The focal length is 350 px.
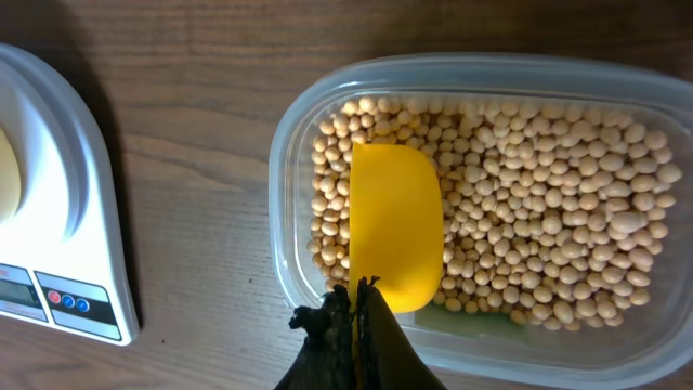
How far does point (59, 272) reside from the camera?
0.851 ft

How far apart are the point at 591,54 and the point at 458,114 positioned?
0.265ft

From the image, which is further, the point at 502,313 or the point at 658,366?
the point at 502,313

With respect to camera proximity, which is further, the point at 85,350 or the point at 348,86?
the point at 85,350

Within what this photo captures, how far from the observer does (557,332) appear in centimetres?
14.6

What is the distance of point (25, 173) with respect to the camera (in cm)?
21.6

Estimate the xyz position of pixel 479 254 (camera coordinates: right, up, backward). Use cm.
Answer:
(6.0, -2.7, -15.6)

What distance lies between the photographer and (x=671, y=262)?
0.12 metres

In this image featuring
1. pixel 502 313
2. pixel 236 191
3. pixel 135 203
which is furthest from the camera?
pixel 135 203

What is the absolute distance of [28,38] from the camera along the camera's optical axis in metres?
0.23

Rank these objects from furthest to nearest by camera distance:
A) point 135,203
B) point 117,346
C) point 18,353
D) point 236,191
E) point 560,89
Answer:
point 18,353, point 117,346, point 135,203, point 236,191, point 560,89

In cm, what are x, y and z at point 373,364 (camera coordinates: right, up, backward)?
(0.5, -2.9, -6.0)

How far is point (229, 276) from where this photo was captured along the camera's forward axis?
250 mm

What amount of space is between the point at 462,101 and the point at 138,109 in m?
0.20

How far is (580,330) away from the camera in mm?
143

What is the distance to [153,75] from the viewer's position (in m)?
0.22

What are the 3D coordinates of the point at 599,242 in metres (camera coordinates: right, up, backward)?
(0.099, -0.019, -0.135)

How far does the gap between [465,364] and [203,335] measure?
0.683 feet

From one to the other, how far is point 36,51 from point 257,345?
0.26 m

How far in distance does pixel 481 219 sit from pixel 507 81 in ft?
0.20

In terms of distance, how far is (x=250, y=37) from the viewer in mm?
200

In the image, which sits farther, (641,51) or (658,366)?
(641,51)

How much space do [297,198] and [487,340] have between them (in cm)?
10.1
